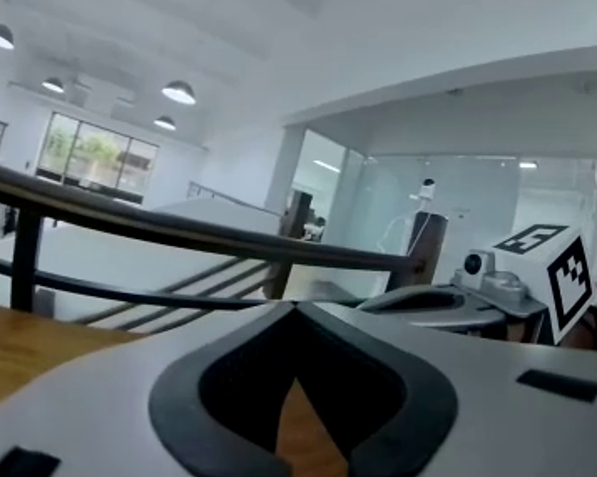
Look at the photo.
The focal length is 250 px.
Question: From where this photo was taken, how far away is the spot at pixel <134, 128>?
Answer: About 5.38 metres.

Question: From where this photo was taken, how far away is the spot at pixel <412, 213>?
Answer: About 3.59 metres.

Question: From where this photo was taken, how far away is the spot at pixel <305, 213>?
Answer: About 2.57 metres.

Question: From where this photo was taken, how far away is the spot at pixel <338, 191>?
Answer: About 4.35 metres.

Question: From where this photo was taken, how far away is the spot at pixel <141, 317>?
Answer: About 2.10 metres.

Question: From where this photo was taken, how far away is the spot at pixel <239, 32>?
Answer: About 3.19 metres.

